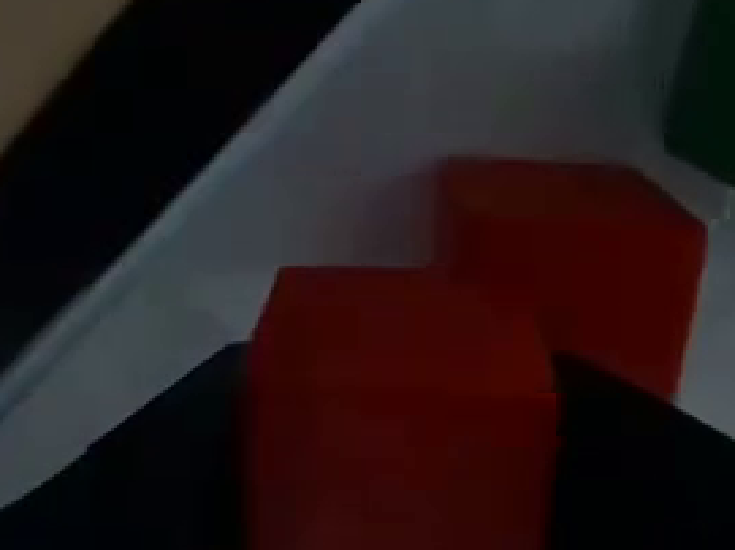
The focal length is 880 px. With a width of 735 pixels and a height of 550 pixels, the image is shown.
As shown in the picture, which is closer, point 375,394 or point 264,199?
point 375,394

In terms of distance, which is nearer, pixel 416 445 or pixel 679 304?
pixel 416 445

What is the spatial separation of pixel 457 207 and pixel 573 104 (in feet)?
0.11

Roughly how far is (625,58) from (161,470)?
9.4cm

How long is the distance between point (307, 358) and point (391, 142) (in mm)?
56

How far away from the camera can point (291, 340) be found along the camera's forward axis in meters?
0.09

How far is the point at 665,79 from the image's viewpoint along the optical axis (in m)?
0.13

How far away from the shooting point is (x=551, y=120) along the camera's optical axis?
134 millimetres

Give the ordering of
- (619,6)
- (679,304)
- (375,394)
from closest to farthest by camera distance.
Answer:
(375,394)
(679,304)
(619,6)

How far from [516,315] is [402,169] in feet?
0.15

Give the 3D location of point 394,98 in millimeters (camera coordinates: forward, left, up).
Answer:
(132, -4, 27)

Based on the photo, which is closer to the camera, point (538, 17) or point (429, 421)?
point (429, 421)

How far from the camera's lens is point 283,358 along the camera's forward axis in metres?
0.09

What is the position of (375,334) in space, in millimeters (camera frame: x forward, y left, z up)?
(92, -1, -6)

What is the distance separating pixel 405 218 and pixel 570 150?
2.7 cm

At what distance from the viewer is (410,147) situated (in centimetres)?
13.4

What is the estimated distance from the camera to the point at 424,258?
0.14m

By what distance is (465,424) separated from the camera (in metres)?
0.09

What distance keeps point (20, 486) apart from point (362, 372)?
0.313 ft

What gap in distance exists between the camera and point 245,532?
8.9 centimetres

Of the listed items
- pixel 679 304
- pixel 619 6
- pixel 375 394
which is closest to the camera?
pixel 375 394

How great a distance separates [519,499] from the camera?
87 mm

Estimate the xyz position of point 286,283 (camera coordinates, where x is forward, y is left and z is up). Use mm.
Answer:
(102, 10, -1)
